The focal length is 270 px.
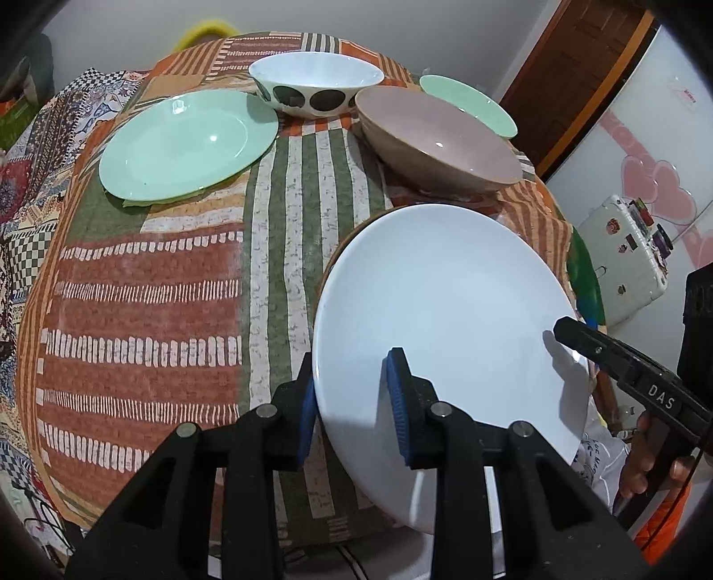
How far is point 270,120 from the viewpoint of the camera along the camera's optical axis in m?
0.22

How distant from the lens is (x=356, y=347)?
114mm

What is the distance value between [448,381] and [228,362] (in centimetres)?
12.0

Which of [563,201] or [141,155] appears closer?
[141,155]

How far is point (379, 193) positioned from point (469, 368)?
0.13 meters

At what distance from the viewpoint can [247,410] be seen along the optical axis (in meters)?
0.12

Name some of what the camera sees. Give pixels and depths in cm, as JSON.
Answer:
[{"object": "white plate", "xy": [446, 304], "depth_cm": 15.1}]

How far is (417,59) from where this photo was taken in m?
1.26

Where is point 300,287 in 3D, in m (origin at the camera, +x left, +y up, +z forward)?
(0.034, 0.001, 0.159)

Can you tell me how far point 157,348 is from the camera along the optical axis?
0.13m

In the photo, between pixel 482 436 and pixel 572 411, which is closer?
pixel 482 436

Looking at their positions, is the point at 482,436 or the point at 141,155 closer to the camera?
the point at 482,436

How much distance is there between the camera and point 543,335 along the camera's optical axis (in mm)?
162

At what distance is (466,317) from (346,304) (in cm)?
7.8

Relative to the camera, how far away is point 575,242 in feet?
0.98

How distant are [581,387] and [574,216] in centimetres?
129.5

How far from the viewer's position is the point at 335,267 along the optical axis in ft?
0.40

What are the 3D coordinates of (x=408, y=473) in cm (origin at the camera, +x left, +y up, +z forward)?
(-2.0, -7.3, 8.9)
